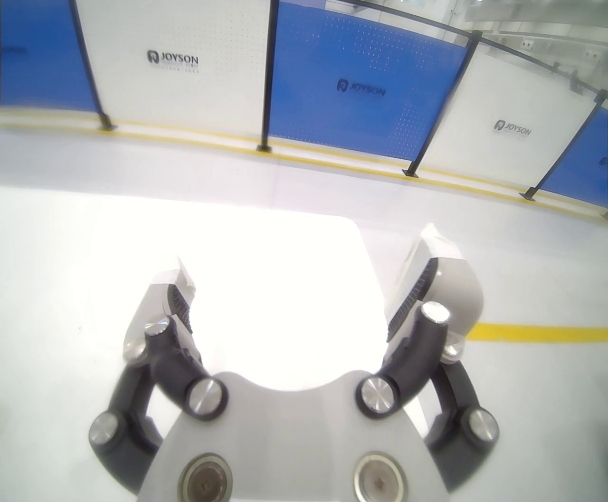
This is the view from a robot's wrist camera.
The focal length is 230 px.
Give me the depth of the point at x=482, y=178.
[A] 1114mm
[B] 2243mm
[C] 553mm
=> [B]
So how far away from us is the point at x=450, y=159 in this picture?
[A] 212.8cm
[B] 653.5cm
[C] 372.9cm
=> [A]
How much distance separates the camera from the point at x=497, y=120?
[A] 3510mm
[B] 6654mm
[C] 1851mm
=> [C]
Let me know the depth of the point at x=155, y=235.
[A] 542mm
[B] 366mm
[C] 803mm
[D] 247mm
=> [B]
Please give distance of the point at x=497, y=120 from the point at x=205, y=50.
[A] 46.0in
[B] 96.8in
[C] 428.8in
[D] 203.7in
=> [B]
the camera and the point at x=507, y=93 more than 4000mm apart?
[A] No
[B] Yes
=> [A]
